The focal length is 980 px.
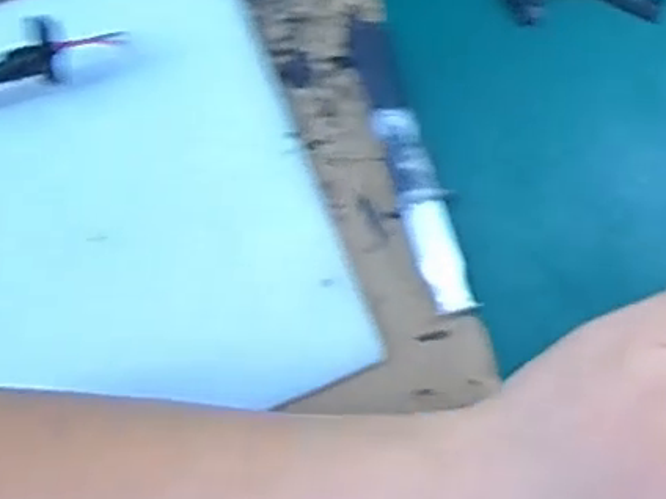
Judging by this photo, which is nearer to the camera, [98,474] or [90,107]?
[98,474]

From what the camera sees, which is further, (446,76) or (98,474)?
(446,76)

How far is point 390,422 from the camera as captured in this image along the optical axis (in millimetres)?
278

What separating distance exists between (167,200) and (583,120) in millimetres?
183

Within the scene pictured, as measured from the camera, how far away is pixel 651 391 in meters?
0.253

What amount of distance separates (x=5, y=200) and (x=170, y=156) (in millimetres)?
69

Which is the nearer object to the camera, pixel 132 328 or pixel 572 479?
pixel 572 479

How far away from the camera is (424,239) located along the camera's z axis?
39.9 cm

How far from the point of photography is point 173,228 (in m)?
0.419

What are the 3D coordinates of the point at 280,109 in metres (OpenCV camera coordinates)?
(-0.022, -0.060, 0.414)

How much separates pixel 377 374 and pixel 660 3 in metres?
0.203

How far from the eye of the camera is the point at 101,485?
0.282 metres

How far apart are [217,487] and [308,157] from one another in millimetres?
169

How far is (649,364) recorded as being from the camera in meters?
0.258

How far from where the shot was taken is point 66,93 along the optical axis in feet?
1.305

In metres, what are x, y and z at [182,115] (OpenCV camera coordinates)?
(-0.061, -0.056, 0.410)

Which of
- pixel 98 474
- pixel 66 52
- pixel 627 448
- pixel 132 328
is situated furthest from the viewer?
pixel 132 328

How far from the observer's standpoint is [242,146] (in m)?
0.413

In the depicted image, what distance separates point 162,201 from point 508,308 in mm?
151

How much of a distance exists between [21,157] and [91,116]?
3.4 centimetres

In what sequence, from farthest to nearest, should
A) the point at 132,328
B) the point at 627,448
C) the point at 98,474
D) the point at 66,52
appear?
1. the point at 132,328
2. the point at 66,52
3. the point at 98,474
4. the point at 627,448

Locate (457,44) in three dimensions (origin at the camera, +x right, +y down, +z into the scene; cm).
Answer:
(5.4, -8.9, 41.9)

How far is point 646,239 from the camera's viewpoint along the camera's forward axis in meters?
0.416
